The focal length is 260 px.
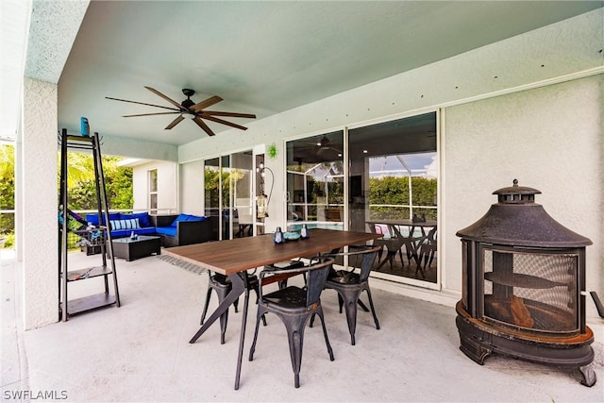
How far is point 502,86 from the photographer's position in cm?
268

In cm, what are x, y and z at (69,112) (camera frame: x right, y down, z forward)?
(-429, -164, 485)

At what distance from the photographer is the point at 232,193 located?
6.41 m

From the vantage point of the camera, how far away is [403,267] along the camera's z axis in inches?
139

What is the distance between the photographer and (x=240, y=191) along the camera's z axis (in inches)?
246

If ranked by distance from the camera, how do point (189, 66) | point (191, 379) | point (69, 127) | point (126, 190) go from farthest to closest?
point (126, 190) → point (69, 127) → point (189, 66) → point (191, 379)

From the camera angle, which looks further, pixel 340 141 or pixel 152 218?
pixel 152 218

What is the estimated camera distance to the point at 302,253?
79.8 inches

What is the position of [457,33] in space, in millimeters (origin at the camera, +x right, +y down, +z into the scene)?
(1512, -1636, 2559)

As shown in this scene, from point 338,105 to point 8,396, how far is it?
4.37 m

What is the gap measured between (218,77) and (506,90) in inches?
130

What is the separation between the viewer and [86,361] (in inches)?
77.0

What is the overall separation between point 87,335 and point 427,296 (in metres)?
3.50

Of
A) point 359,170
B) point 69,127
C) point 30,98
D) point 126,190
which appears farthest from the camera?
point 126,190

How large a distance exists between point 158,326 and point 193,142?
580 cm

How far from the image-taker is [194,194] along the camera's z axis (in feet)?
24.4

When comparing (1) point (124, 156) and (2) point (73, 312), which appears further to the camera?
(1) point (124, 156)

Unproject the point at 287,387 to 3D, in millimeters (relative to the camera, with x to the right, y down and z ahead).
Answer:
(-94, 1195, 1688)

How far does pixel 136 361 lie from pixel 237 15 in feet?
9.54

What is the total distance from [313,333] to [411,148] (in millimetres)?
2501

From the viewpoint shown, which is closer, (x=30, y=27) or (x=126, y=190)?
(x=30, y=27)

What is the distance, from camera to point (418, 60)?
10.0 feet

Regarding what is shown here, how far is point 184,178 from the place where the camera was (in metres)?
7.83
